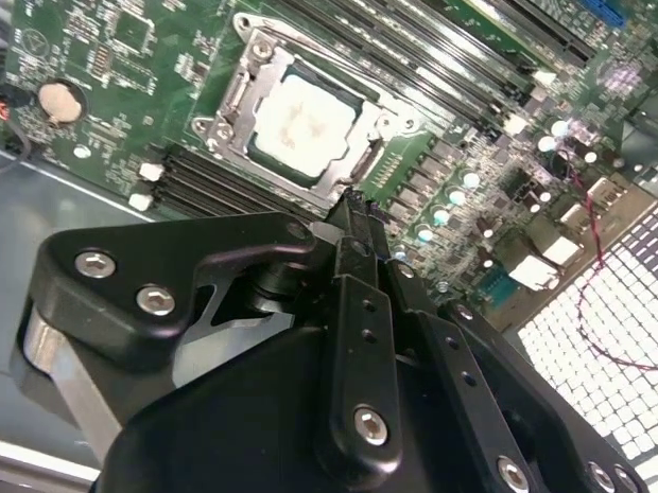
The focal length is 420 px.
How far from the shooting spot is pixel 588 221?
0.229 metres

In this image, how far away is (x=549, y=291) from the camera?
0.238m

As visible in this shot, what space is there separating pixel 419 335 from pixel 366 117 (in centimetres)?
14.1

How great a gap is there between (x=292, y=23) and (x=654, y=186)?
0.628ft

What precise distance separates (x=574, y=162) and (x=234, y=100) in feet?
0.601

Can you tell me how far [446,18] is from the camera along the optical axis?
0.189 metres

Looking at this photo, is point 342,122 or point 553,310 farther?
point 553,310

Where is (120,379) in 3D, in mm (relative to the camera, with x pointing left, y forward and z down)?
(33, 66, 21)

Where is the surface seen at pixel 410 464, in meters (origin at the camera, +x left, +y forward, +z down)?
(-0.013, 0.067, 0.035)

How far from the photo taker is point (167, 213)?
0.812 feet

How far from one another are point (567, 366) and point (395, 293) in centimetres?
14.8

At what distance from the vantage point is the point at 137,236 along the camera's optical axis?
8.0 centimetres

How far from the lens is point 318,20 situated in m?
0.190

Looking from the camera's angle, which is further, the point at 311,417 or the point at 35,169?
the point at 35,169

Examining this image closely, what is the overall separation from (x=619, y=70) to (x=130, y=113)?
9.68 inches

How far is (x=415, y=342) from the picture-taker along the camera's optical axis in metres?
0.097

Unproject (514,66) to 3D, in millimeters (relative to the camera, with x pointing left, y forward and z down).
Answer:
(-89, 199, -86)

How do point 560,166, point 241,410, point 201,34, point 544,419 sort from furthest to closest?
1. point 560,166
2. point 201,34
3. point 544,419
4. point 241,410

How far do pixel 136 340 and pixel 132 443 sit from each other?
0.016 metres

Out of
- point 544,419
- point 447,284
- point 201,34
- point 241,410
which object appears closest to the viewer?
point 241,410

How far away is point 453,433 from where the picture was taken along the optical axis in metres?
0.072

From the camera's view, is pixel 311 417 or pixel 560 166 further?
pixel 560 166

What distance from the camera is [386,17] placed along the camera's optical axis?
18.9 centimetres
